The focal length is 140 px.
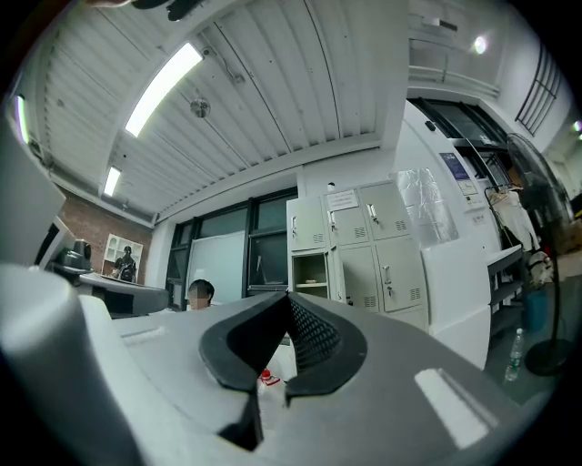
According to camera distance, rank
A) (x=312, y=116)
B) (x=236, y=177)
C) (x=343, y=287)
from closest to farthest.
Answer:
1. (x=343, y=287)
2. (x=312, y=116)
3. (x=236, y=177)

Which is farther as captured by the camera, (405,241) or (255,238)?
(255,238)

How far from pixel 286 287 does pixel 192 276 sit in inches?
85.88

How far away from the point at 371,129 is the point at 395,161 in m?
0.55

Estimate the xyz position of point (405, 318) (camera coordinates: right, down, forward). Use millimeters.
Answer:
(684, 532, 594)

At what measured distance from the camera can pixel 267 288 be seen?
1702mm

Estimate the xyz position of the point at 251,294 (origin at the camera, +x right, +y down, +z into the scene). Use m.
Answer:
(-0.544, 0.901, 1.757)

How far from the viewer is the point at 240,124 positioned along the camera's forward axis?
1.40 m

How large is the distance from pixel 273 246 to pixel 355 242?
1.36 meters

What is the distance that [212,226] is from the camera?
2721 mm

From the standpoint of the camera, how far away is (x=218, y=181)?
233.6cm

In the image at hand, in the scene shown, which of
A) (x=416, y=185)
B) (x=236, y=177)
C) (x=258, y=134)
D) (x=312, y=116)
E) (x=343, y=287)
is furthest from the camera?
(x=236, y=177)

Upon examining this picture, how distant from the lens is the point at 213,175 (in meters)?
2.17

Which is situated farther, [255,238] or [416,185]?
[255,238]

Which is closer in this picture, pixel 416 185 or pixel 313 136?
pixel 416 185

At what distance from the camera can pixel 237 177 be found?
2159 mm

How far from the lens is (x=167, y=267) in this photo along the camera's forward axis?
9.030ft

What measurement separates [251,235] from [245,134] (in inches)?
56.49

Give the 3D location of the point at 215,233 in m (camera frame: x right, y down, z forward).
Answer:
(-1.553, 0.085, 2.608)

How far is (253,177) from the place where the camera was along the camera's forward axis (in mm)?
2023

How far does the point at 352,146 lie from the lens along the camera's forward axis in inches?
60.47

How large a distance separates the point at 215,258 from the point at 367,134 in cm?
313.5

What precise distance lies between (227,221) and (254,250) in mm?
970
